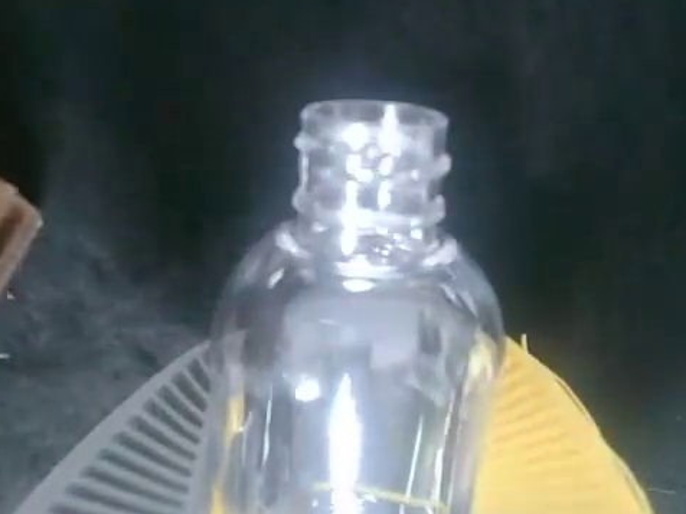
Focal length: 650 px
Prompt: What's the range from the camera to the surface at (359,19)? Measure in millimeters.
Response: 96

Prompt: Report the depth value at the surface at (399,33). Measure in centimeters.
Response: 9.7

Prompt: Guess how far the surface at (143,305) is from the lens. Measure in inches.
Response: 4.7

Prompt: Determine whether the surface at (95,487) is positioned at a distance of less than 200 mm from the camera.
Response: Yep.

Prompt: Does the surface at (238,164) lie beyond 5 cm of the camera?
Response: Yep.

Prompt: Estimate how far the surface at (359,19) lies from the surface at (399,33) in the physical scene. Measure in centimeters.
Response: 0.6

